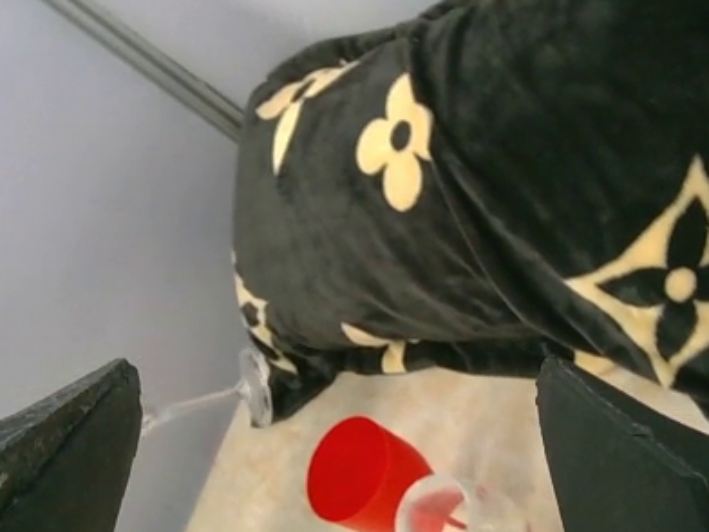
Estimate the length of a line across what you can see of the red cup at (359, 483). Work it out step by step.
Actual size ≈ 7.5 cm
Endpoints: (336, 521), (390, 433)
Apparent size = √((390 - 336)² + (521 - 433)²) = 103 px
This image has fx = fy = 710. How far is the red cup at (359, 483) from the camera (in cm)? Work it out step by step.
Depth = focal length × actual size / apparent size = 710 × 7.5 / 103 = 51.7 cm
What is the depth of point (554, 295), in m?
0.532
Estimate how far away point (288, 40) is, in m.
0.823
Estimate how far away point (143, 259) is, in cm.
94.4
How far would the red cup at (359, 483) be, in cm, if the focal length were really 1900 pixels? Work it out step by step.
Depth = focal length × actual size / apparent size = 1900 × 7.5 / 103 = 138.3 cm
